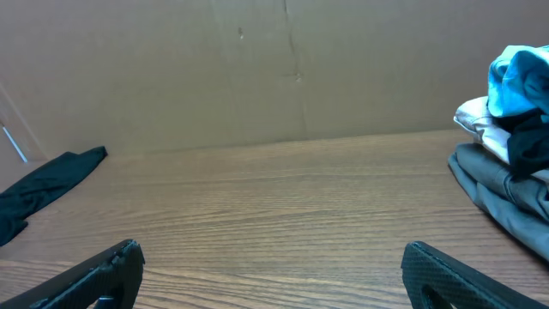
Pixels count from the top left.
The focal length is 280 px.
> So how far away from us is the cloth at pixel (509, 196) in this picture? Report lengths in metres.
0.313 metres, roughly.
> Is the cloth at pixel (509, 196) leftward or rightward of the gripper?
I'm going with right.
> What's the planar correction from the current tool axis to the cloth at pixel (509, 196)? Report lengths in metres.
Shift 0.269 metres to the right and 0.104 metres down.
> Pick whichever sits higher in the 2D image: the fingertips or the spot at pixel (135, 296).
The fingertips are higher in the 2D image.
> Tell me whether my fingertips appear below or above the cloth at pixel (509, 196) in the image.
In the image, the fingertips are below the cloth at pixel (509, 196).
